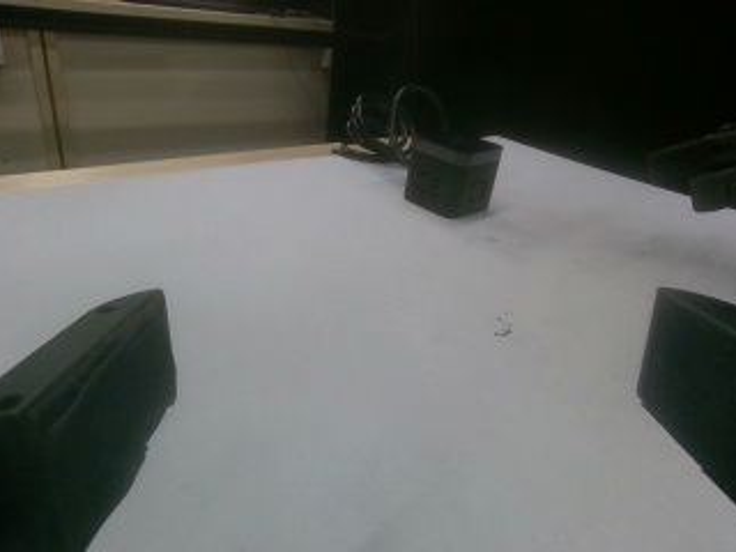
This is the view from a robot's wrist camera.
**How far does the socket cube located at [456, 175] lie from the point of view of this shot? Tell me briefly.**
Estimated at 40.1 centimeters.

**Could you estimate how far the spot at pixel [325, 405] is from the camera? Answer in a sentence.**
I'd say 21.0 centimeters.

**camera to the spot at pixel [399, 40] distance pls
Answer in a sentence.**
The depth is 119.3 centimeters.

**Which of these two is further from the camera: the spot at pixel [277, 426], the spot at pixel [63, 26]? Tell me briefly.**
The spot at pixel [63, 26], by depth.

**closer one? the spot at pixel [428, 224] / the spot at pixel [109, 265]
Answer in a sentence.**
The spot at pixel [109, 265] is in front.

**What's the distance to the spot at pixel [608, 382] from the camera position? Tell me briefly.**
Close to 24.9 centimeters.

